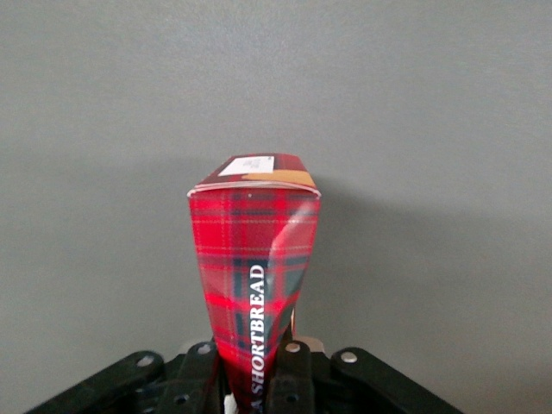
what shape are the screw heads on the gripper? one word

Round

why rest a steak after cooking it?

So it keeps its juices

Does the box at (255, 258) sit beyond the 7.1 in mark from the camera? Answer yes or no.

No

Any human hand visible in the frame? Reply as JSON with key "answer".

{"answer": "no"}

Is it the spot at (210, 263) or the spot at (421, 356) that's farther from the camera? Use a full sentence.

Of the spot at (210, 263) and the spot at (421, 356), the one sitting further away is the spot at (421, 356).

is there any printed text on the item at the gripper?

Yes, there is.

